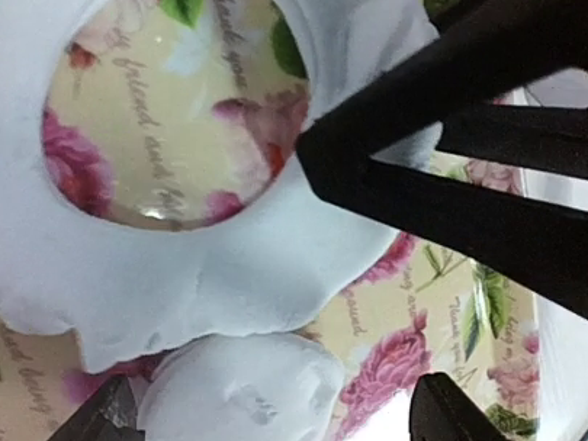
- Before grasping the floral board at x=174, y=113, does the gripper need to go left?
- Yes
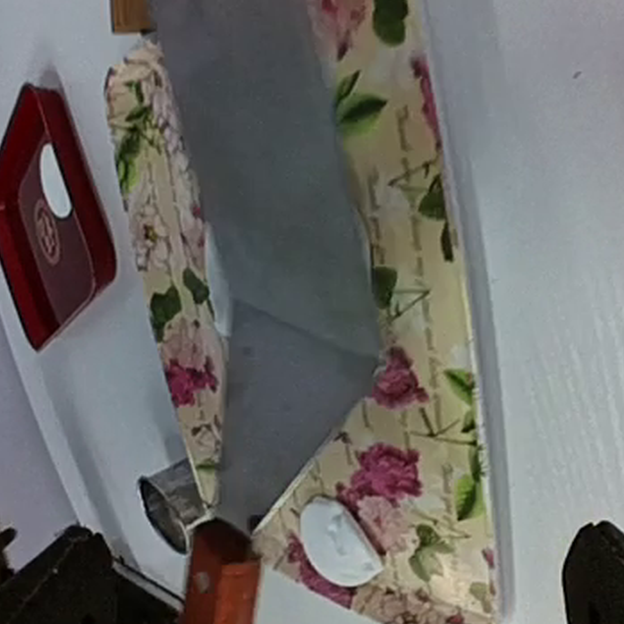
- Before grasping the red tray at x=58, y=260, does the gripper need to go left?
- Yes
